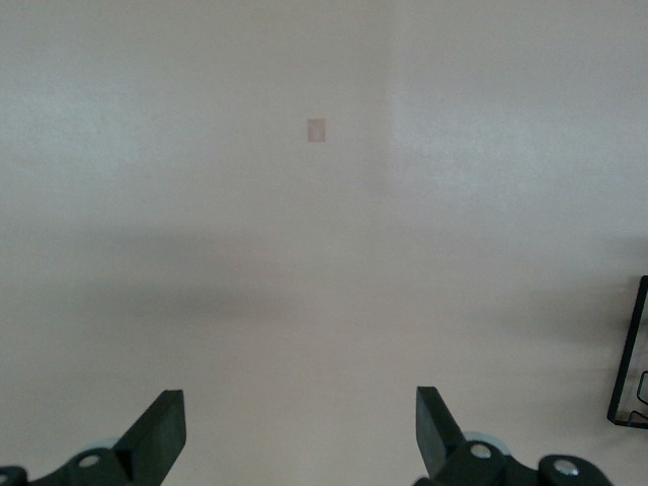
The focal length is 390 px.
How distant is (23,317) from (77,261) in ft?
0.39

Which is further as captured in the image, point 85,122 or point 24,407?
point 24,407

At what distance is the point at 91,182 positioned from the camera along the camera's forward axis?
529mm

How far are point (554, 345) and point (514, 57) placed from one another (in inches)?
15.90

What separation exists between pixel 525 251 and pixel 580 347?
170 mm

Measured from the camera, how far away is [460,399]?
0.58 meters

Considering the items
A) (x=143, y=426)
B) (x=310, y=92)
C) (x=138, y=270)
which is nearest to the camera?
(x=143, y=426)

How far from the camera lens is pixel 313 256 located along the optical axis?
54.5cm

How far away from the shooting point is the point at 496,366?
0.57 metres

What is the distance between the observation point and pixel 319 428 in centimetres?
58.7

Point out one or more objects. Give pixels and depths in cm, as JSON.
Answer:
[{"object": "holder", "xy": [630, 355], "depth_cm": 56.6}]

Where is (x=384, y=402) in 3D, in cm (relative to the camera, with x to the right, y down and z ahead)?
(8.5, 23.0, 58.0)

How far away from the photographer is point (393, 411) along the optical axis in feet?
1.91

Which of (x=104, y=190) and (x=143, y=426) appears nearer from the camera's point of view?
(x=143, y=426)

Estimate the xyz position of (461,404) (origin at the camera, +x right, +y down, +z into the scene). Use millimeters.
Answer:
(199, 234, 581)

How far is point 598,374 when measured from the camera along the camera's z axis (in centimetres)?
57.3

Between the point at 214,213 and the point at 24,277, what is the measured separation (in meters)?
0.29

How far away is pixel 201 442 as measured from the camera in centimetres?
59.1
